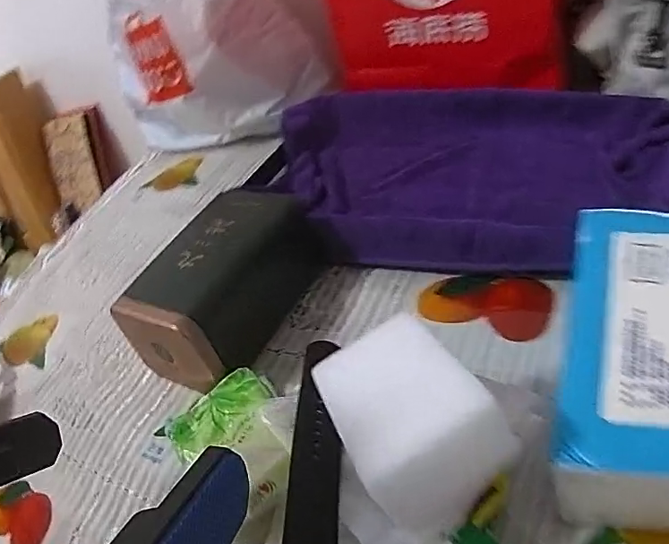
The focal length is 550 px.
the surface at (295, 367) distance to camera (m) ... 0.332
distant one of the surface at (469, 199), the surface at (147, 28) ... surface at (147, 28)
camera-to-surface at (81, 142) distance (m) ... 0.921
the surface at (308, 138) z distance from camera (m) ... 0.510
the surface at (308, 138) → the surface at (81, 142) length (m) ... 0.617
